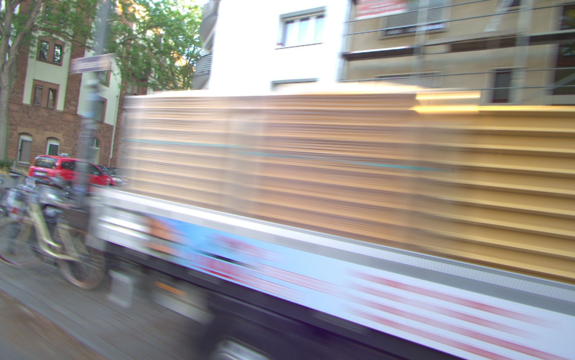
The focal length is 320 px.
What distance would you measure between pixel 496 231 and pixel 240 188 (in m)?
1.42

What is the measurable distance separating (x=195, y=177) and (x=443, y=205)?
5.33ft

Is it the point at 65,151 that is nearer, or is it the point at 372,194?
the point at 372,194

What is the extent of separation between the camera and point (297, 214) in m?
1.95

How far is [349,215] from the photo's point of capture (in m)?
1.72

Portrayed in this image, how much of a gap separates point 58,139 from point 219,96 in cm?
3418

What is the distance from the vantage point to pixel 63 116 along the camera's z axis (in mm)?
28973

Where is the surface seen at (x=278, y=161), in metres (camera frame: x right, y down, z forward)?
(-0.06, -0.11, 2.03)

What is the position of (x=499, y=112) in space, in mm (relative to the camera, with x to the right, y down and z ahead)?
(945, -288, 1476)

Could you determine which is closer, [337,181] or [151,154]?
[337,181]

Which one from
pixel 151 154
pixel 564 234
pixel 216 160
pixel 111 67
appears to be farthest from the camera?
pixel 111 67

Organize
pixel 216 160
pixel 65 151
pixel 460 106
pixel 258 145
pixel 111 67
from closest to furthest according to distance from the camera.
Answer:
pixel 460 106
pixel 258 145
pixel 216 160
pixel 111 67
pixel 65 151

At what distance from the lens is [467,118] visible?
1454 mm

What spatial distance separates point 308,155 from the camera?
1.94 metres

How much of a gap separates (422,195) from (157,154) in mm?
1975

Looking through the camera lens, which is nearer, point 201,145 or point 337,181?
point 337,181

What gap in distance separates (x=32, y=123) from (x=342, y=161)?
34949 millimetres

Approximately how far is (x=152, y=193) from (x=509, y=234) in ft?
7.61

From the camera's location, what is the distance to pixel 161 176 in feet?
8.28

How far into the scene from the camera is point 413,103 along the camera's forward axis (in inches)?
64.7

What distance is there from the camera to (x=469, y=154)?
5.05ft

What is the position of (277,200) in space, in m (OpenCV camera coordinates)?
(-0.06, 0.12, 2.02)

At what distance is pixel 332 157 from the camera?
6.04 ft
